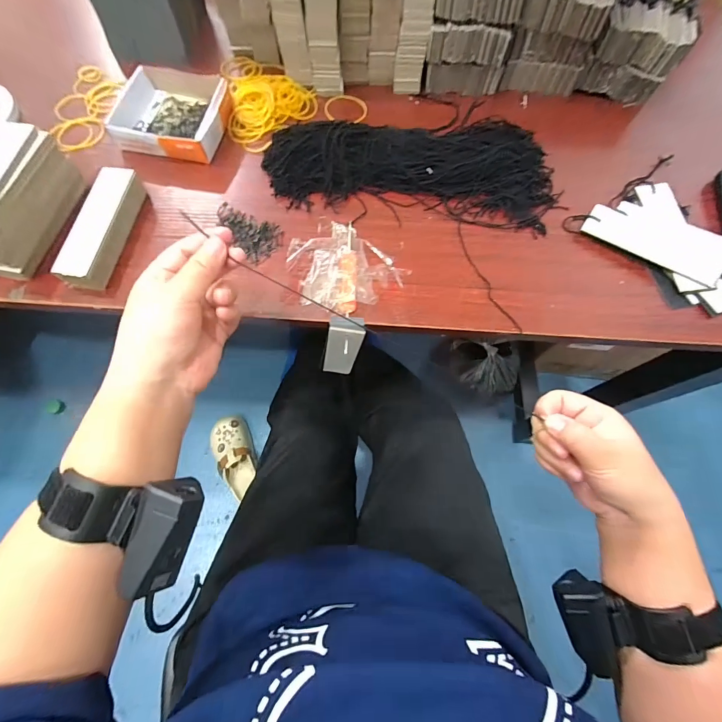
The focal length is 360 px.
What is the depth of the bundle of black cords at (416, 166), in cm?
38.1
